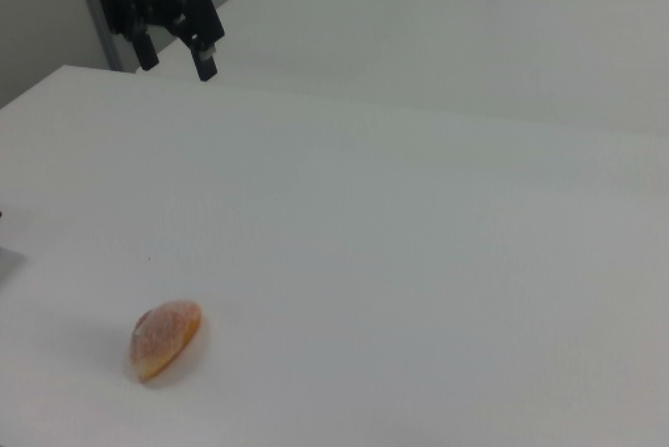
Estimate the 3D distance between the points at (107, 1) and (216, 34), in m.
0.140
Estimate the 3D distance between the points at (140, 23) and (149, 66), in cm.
5.8
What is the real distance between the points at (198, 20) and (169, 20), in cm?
3.9
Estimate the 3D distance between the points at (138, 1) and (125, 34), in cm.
6.2
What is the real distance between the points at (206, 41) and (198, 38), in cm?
1.0
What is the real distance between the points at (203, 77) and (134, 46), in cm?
9.8
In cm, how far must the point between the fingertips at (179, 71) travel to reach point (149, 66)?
4.4
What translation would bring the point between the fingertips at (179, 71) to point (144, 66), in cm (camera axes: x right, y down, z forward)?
-4.2, -0.7, 1.4
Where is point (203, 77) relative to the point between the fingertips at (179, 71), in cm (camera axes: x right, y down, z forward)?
3.2, 0.9, -3.8
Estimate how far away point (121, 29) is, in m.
0.885
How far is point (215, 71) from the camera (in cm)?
84.9
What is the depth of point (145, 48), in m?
0.893
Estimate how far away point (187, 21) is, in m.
0.824
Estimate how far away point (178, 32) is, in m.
0.815
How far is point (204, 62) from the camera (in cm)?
83.5
